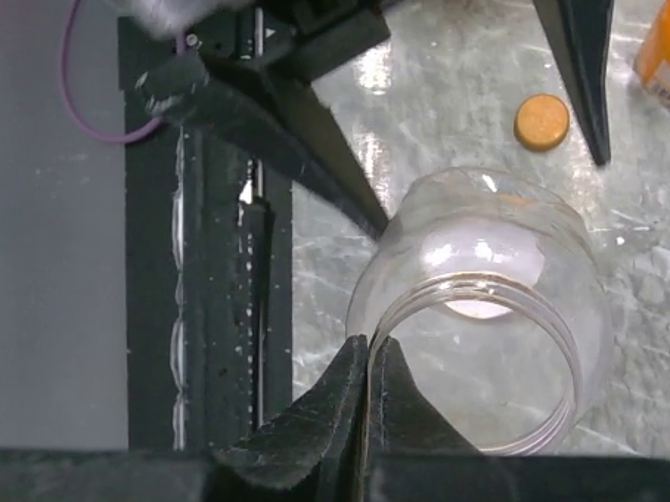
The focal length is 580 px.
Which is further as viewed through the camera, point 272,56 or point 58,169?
point 58,169

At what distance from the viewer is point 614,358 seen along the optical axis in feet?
1.319

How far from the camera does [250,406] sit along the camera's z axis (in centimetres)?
48.5

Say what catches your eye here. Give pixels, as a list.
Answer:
- clear bottle [478, 315]

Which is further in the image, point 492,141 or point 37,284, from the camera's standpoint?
point 37,284

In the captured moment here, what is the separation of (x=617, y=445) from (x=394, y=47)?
0.349m

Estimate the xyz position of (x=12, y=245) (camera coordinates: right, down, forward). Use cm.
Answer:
(-29.7, -0.4, 56.6)

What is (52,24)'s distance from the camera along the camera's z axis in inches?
22.31

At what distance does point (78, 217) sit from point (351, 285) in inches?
10.28

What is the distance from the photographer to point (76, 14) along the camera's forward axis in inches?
22.01

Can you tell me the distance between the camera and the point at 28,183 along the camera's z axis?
56.4 cm

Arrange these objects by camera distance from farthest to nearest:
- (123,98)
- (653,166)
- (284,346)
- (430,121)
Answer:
(123,98) > (284,346) > (430,121) > (653,166)

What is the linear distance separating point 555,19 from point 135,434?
1.546 feet

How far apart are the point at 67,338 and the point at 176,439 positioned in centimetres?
14.0

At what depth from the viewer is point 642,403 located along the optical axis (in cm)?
39.4

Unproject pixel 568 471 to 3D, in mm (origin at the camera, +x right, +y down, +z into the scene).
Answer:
(13, 13, 32)

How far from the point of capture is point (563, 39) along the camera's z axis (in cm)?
18.4

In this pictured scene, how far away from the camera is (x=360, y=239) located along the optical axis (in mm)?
465
